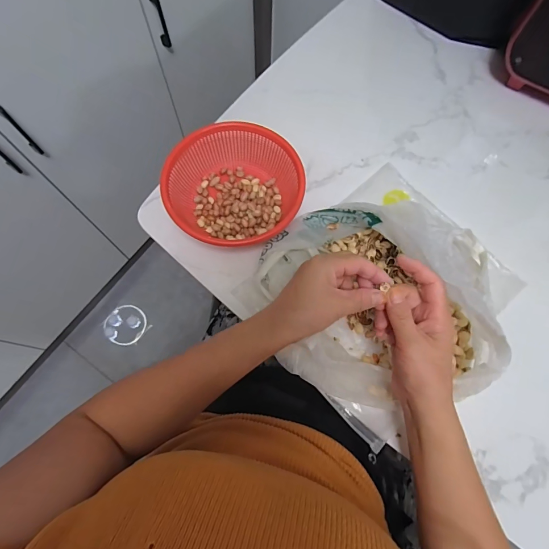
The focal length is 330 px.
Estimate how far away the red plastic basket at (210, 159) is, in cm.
43.6
